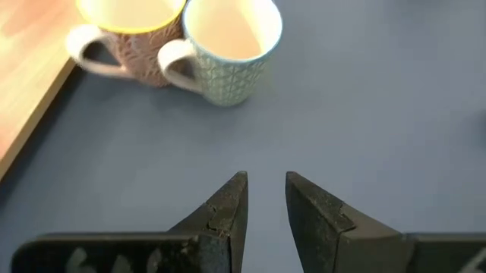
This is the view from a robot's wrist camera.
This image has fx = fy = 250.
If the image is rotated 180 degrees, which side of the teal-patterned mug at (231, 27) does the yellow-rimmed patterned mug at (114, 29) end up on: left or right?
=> right
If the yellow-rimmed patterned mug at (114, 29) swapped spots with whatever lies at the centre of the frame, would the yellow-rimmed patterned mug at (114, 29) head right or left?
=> right
